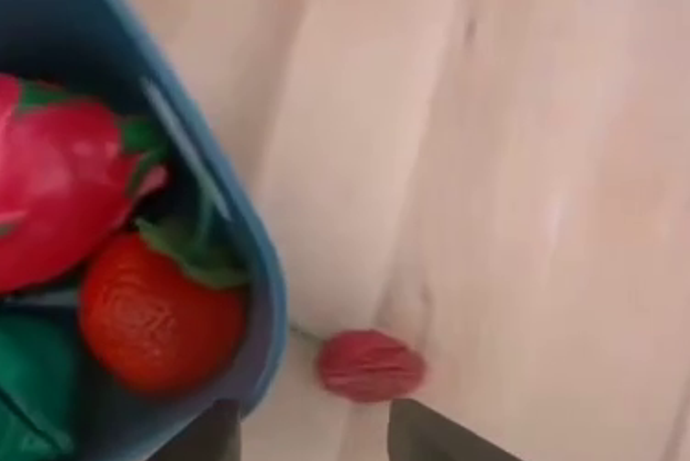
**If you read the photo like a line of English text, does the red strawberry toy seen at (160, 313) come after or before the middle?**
before

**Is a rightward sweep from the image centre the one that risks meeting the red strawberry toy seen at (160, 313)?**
no

